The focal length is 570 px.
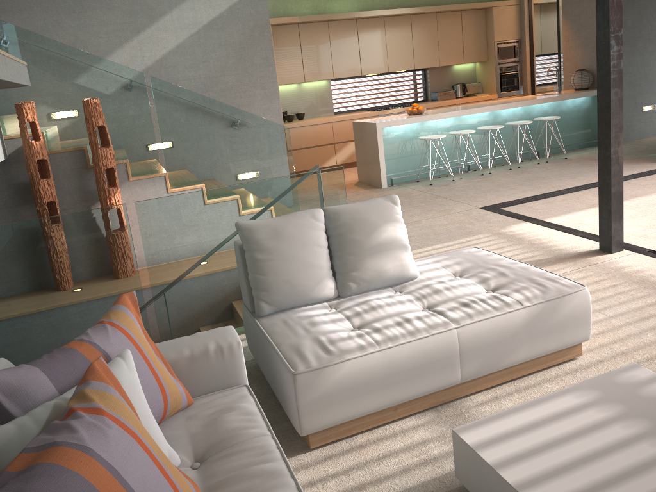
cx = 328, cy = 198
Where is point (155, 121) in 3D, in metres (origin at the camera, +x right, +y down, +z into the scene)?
(-2.00, -0.89, 6.57)

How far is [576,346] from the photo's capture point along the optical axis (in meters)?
2.90

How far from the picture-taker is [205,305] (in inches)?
140

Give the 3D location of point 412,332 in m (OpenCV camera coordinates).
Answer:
(0.38, 0.60, 2.54)

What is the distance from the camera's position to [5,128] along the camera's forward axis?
487cm

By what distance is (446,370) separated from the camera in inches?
101

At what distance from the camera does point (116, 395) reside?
4.93 feet

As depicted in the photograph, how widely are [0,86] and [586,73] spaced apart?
822 cm

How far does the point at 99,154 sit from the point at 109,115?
0.45 meters

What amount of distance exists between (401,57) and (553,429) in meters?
8.70

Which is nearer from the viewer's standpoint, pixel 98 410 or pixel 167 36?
pixel 98 410

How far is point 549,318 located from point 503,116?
6.22m

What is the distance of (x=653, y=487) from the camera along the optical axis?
5.59 feet

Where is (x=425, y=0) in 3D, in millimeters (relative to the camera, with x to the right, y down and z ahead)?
(1807, -3653, 10469)

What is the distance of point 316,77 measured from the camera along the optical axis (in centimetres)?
954

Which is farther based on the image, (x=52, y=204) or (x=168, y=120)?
(x=168, y=120)

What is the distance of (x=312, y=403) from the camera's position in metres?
2.35

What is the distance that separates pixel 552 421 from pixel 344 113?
339 inches

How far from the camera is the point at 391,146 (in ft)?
25.9

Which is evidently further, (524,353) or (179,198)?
(179,198)

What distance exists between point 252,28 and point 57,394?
5763 mm

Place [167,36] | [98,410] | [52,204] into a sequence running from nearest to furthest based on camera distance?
[98,410] → [52,204] → [167,36]

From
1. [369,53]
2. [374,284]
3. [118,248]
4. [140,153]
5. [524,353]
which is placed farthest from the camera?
[369,53]
